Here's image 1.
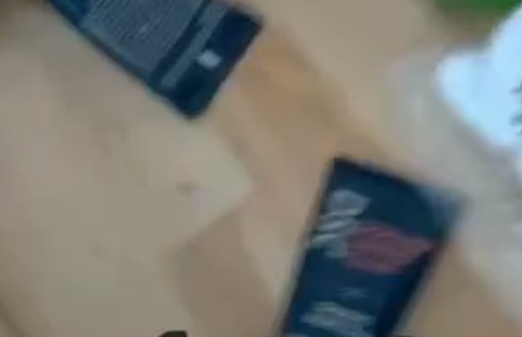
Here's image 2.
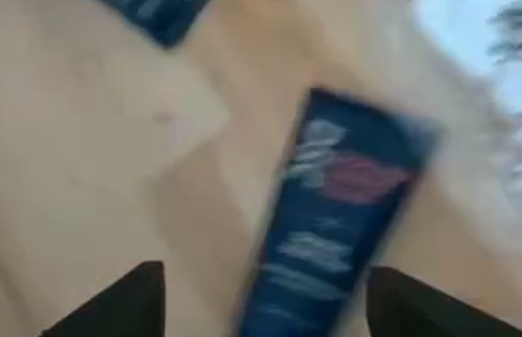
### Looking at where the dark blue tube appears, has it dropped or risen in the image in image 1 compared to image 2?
dropped

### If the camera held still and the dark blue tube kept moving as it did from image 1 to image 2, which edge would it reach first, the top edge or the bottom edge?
the top edge

